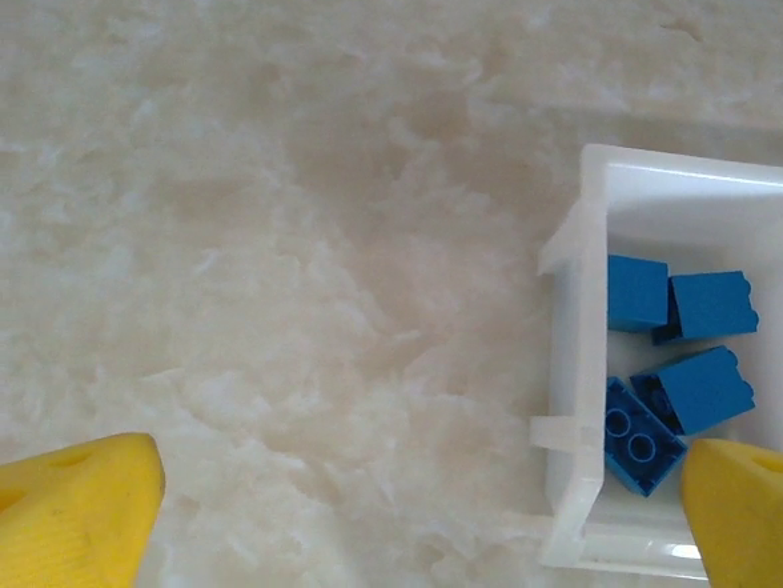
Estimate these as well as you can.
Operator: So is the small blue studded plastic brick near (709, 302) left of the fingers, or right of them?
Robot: Right
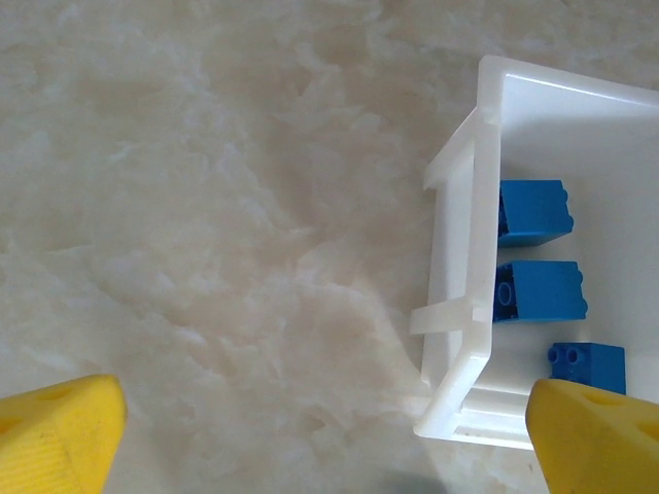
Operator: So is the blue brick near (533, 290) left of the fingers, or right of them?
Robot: Right
